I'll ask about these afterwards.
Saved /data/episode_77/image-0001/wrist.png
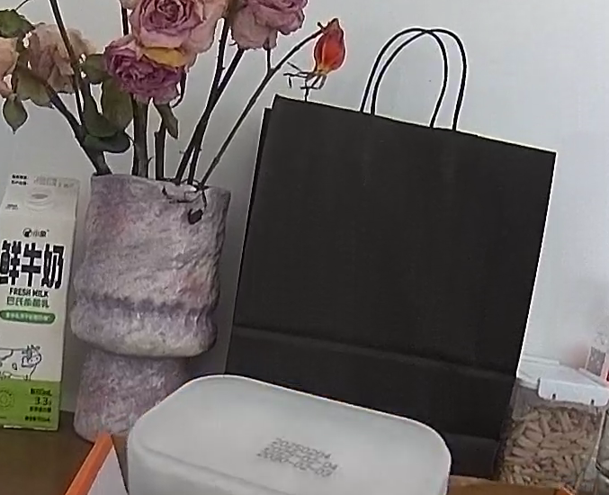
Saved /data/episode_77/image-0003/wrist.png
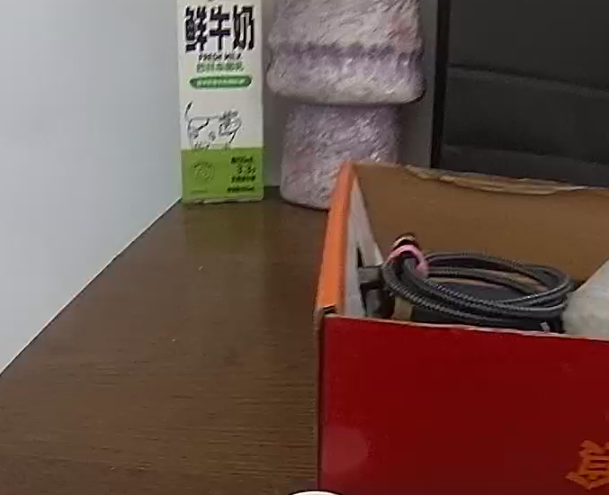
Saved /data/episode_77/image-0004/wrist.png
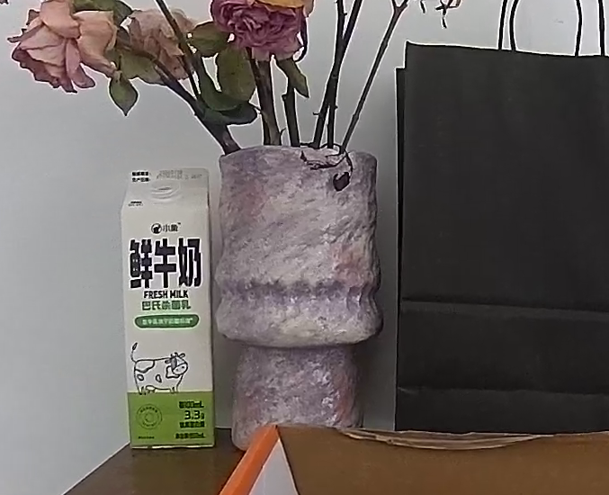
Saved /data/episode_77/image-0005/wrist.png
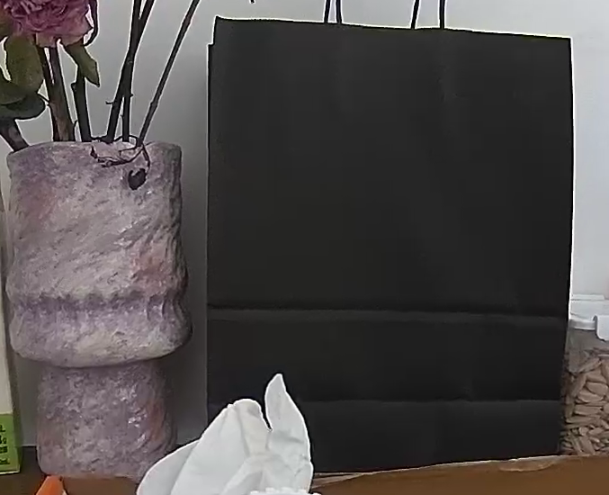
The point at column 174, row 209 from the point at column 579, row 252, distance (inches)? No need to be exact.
approx. 14 inches

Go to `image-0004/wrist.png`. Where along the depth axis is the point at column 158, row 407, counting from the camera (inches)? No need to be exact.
approx. 21 inches

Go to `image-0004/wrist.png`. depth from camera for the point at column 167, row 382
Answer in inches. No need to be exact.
approx. 21 inches

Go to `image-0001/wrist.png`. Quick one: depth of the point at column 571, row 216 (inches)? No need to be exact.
approx. 27 inches

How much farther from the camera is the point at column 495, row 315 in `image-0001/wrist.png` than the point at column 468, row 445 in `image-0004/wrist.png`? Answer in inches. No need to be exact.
9 inches

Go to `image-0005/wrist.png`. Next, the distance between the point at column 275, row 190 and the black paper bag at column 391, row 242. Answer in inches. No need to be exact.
approx. 3 inches

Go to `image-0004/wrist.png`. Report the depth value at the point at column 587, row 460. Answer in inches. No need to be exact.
approx. 13 inches

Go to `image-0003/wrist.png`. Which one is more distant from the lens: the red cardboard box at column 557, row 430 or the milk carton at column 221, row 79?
the milk carton

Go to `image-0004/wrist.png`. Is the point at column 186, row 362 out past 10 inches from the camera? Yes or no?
yes

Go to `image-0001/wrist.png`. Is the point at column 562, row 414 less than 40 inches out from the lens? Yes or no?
yes

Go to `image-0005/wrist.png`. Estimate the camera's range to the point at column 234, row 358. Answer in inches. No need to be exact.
approx. 17 inches

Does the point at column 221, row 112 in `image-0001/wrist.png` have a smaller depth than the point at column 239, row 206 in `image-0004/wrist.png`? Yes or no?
no

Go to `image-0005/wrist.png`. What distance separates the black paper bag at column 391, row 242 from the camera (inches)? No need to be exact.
approx. 18 inches

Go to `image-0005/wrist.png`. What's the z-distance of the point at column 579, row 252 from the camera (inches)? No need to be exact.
approx. 23 inches

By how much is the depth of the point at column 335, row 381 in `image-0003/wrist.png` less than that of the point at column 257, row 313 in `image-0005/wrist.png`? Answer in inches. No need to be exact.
10 inches

